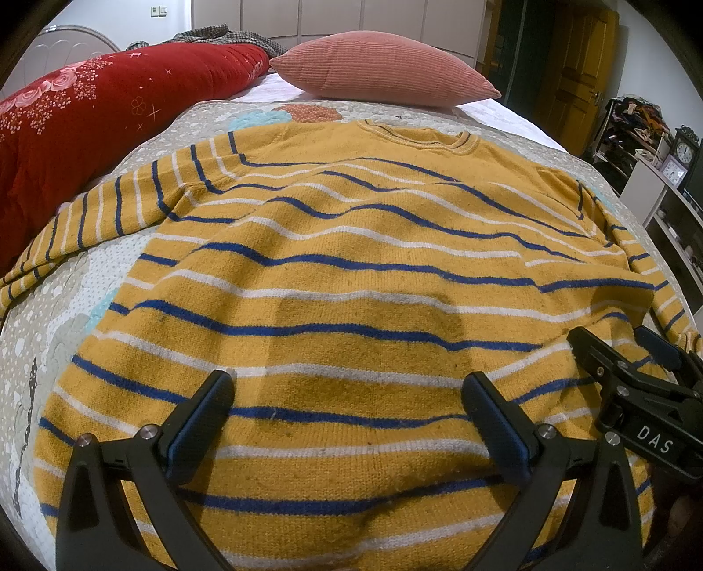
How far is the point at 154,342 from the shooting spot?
0.317 feet

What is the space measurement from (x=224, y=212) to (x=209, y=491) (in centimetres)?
16.2

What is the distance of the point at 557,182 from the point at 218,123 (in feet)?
1.530

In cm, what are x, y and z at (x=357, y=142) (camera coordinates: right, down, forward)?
(1.0, -15.6, 24.6)

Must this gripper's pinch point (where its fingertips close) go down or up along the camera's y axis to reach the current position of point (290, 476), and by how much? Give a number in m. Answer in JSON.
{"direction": "down", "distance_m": 0.025}

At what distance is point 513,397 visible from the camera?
9.5 cm

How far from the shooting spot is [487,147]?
0.259 m

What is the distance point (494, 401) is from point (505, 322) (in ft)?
0.184

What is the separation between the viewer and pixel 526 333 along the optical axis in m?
0.118

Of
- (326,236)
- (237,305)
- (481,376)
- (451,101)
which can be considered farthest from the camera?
(451,101)

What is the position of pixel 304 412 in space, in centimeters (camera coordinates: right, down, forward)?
(-1.6, 4.3, 9.1)

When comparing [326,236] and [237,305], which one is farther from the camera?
[326,236]

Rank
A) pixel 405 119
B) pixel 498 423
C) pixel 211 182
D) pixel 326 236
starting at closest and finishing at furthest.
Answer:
pixel 498 423
pixel 326 236
pixel 211 182
pixel 405 119

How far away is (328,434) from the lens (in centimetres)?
8.6

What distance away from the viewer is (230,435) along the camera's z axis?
0.274ft

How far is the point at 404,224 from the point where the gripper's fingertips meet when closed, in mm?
88

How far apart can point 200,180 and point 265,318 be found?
15.3 centimetres

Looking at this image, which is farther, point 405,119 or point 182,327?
point 405,119

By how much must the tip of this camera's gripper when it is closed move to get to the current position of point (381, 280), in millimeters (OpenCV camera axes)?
(17, -41, 2)

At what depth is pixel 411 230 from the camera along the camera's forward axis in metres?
0.158

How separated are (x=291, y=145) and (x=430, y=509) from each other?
289 mm

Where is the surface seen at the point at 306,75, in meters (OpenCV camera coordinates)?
(-0.071, -0.380, 0.353)

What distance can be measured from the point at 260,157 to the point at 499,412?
25.3 cm

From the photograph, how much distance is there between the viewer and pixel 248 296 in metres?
0.126

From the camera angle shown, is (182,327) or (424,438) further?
(182,327)

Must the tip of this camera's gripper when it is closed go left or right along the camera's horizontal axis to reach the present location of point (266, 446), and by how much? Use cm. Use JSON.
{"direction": "left", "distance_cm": 2.8}

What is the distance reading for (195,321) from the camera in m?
0.109
